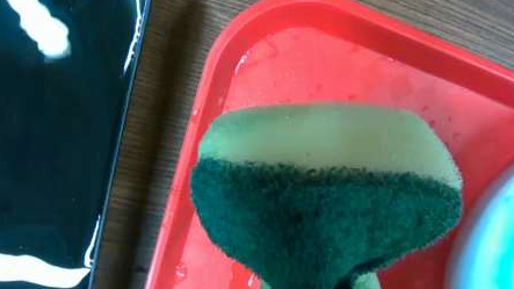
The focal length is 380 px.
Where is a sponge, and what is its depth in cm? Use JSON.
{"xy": [327, 181], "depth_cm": 6.9}
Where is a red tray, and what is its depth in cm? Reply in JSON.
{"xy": [309, 48], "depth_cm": 18.1}
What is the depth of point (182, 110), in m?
0.176
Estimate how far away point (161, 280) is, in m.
0.186
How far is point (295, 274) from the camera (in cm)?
7.2
